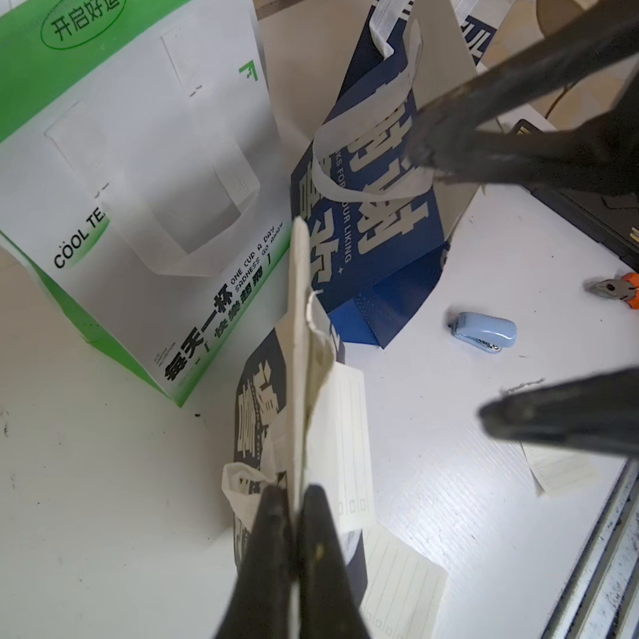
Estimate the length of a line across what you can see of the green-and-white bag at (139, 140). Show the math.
Actual span ≈ 19.4 cm
Edge pixels: (20, 259), (253, 28)
Span in the image = sqrt((253 - 20)^2 + (259 - 28)^2) = 328 px
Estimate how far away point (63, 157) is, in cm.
19.3
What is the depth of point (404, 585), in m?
0.341
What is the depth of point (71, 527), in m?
0.313
